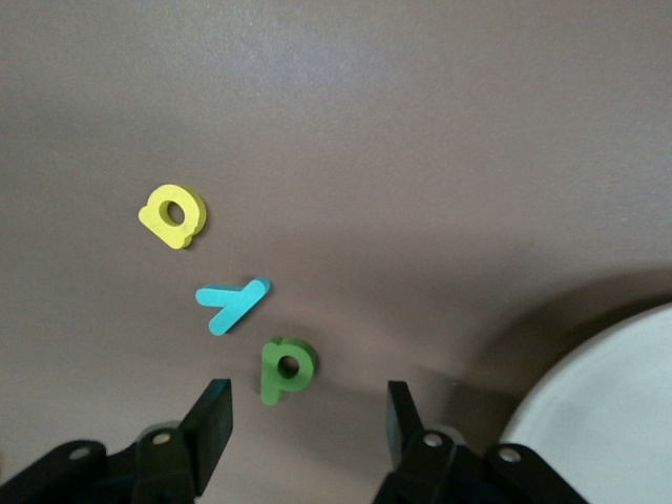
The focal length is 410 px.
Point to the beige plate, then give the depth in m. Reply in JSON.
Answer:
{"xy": [600, 421], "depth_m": 0.181}

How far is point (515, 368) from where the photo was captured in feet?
0.60

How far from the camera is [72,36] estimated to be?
172mm

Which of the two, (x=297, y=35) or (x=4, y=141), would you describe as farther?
(x=4, y=141)

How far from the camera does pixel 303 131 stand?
172 millimetres

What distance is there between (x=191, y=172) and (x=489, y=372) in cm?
16.2

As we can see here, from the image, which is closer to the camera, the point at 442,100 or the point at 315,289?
the point at 442,100

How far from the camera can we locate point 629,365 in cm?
17.4

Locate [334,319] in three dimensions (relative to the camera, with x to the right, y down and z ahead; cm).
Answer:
(-0.2, 3.1, 18.9)

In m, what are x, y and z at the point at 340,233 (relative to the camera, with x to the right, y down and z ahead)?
(0.001, -0.009, 0.180)

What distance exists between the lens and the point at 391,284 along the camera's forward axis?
182 millimetres

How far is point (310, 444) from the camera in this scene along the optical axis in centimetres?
20.4

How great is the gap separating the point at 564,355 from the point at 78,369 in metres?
0.24

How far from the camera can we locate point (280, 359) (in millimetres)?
193

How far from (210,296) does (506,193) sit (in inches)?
5.38

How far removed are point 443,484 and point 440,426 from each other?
88mm

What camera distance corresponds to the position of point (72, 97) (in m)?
0.18
